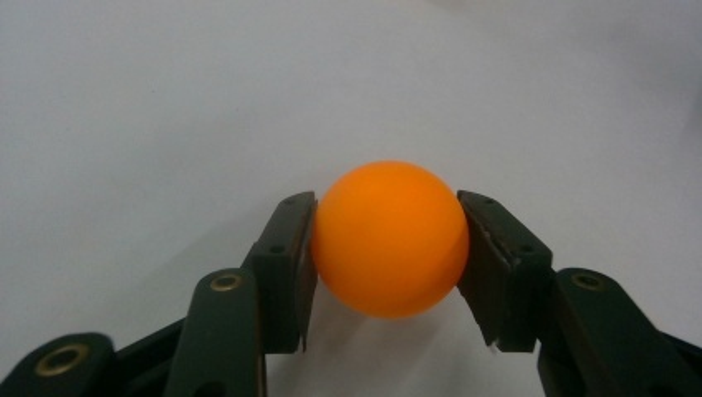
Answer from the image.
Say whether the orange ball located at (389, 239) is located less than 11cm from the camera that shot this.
Yep

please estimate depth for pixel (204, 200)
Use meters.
The camera is 0.131m from pixel (204, 200).

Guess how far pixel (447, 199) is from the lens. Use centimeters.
Estimated at 8.4cm.

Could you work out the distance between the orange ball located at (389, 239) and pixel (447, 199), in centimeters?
About 1.9cm apart.

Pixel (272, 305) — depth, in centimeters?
Looks like 7.2cm.

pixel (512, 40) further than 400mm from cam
Nope

